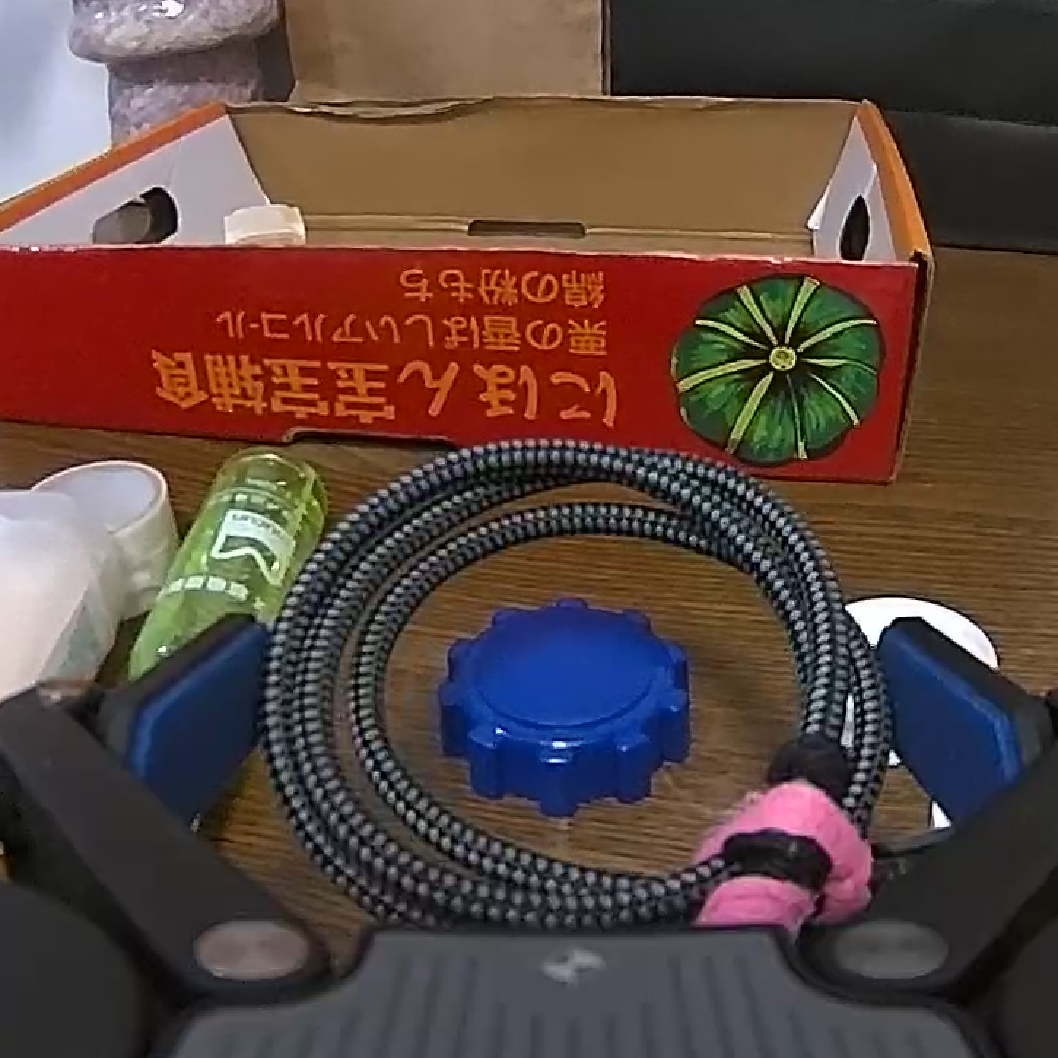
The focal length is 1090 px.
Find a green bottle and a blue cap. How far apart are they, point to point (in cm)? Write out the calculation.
Green bottle: at (253, 536), depth ≈ 24.5 cm
Blue cap: at (561, 708), depth ≈ 21.0 cm
Gap in the image plane ≈ 7.8 cm
Depth gap = 24.5 - 21.0 = 3.5 cm
Distance = sqrt(gap in the image plane^2 + depth gap^2) = sqrt(7.8^2 + 3.5^2) = 8.5 cm
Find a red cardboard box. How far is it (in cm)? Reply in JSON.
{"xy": [650, 273], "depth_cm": 29.4}
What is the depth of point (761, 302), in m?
0.293
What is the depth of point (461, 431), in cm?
33.0
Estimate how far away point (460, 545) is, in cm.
15.8
